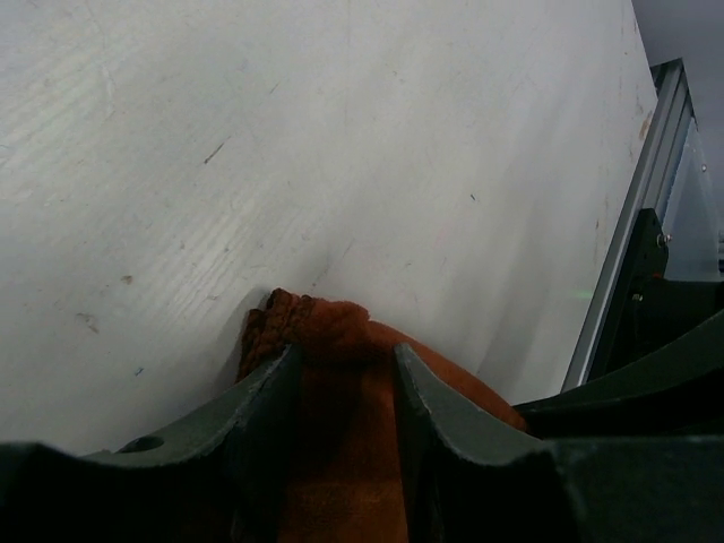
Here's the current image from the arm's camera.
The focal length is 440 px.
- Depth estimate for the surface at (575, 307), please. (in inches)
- Roughly 12.8 inches.
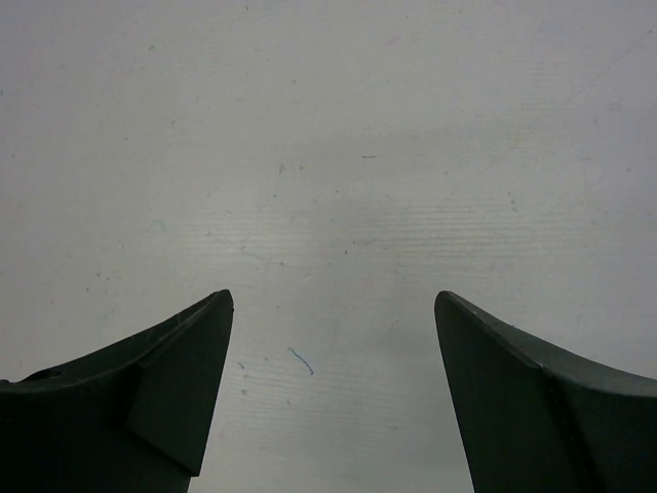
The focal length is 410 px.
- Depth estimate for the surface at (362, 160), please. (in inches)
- Roughly 10.8 inches.
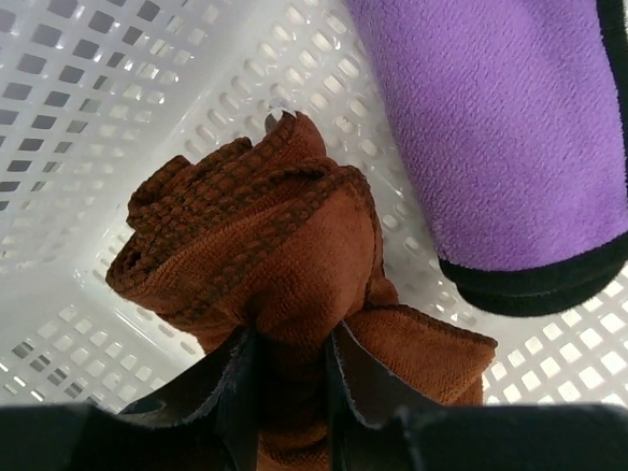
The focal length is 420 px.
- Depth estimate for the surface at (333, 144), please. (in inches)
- Roughly 7.6 inches.
